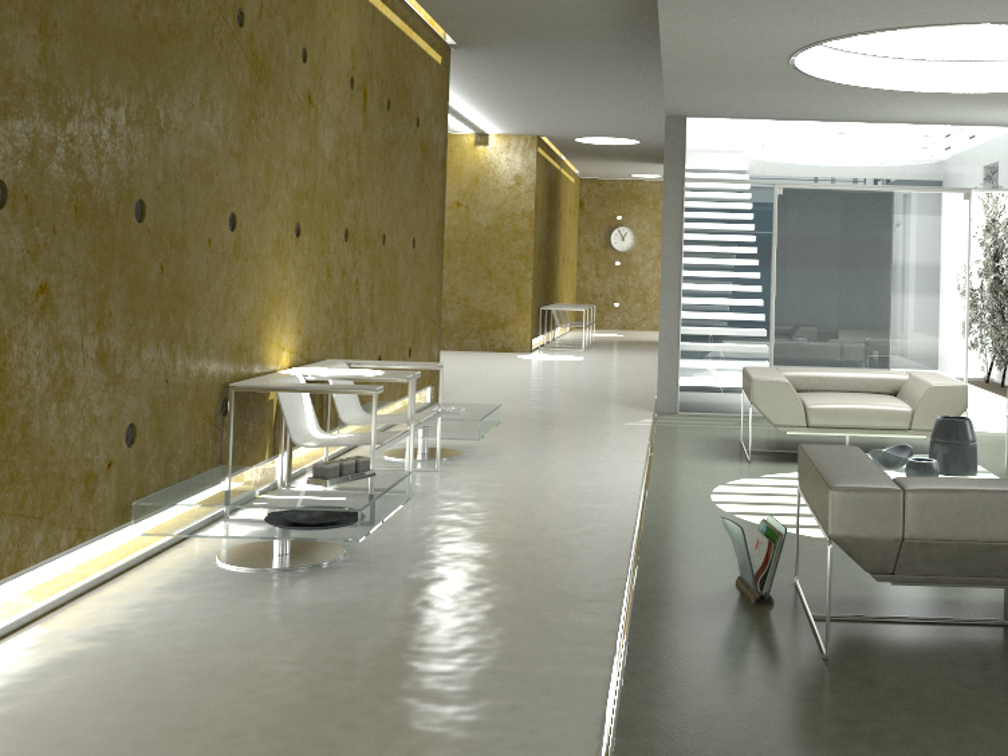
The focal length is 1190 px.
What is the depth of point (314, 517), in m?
4.920
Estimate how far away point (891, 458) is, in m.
6.628
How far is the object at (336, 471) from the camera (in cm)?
529.5
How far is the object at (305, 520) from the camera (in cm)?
493.3
